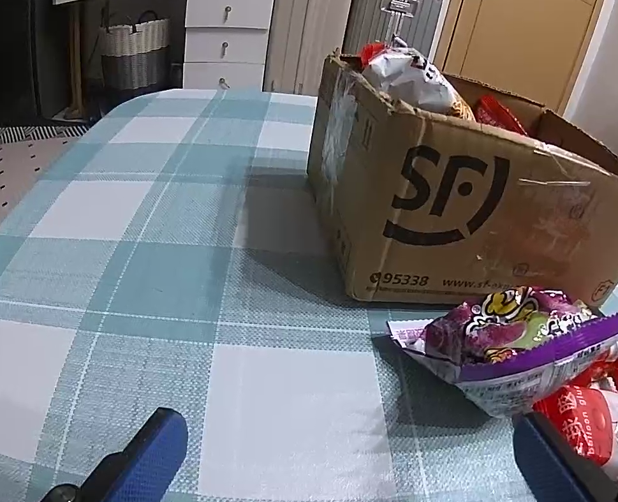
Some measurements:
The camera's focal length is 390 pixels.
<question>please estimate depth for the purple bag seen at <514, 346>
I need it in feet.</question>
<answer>Close to 0.4 feet.</answer>
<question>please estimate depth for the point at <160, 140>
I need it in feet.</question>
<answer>Close to 1.2 feet.</answer>
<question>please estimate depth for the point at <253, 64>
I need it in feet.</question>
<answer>Close to 5.0 feet.</answer>
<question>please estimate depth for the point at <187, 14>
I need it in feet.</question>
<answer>Close to 4.5 feet.</answer>
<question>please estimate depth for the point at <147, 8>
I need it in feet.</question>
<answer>Close to 5.1 feet.</answer>
